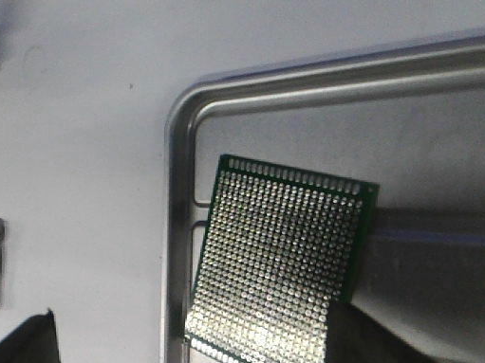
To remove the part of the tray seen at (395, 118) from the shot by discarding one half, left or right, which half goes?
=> Right.
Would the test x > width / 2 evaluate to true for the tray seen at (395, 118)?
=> Yes.
